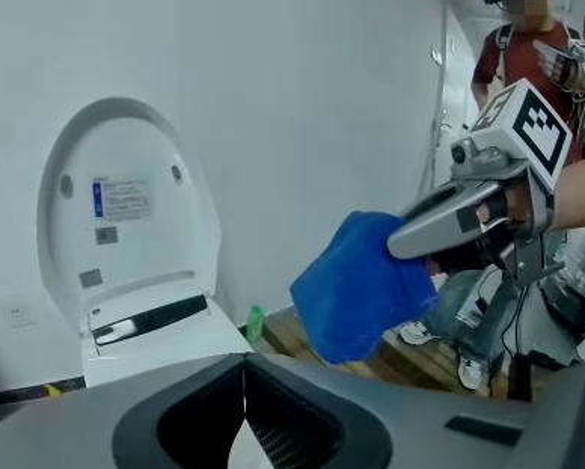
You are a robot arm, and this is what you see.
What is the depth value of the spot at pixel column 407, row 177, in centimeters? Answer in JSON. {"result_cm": 169.3}
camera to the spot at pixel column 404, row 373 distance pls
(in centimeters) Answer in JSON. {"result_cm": 91.7}
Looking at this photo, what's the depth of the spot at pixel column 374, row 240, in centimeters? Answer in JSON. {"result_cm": 20.4}
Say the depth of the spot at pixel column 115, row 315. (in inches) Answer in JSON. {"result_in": 17.1}
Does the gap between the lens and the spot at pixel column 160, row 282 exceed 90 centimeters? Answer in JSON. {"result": false}
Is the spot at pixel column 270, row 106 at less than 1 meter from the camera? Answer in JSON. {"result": true}
